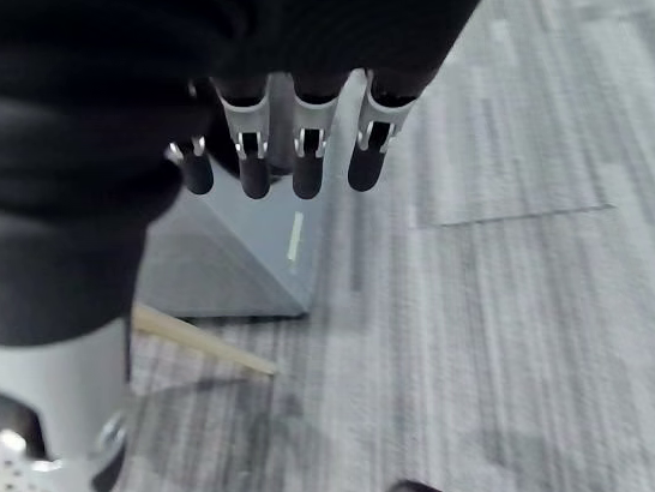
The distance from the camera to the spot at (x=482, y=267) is 63.1 cm.
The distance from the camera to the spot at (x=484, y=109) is 79.6 cm.
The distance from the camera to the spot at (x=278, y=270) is 53.8 cm.
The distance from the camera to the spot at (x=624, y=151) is 65.8 cm.
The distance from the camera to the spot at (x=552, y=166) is 68.5 cm.
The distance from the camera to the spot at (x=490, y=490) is 48.2 cm.
